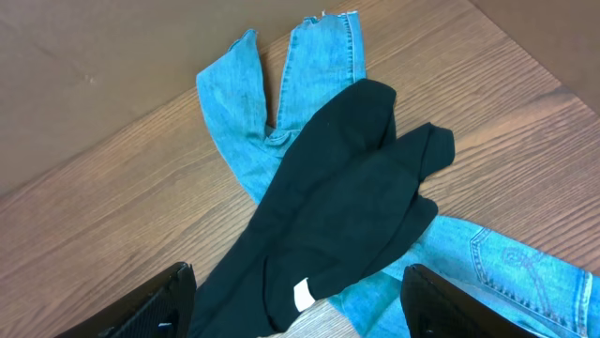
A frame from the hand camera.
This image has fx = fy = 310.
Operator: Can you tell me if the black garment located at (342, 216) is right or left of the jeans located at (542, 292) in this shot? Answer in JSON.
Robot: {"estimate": "left"}
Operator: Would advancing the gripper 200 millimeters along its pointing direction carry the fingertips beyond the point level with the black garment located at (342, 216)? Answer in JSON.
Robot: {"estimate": false}
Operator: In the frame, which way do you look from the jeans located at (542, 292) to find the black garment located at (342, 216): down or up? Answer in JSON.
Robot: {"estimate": "up"}
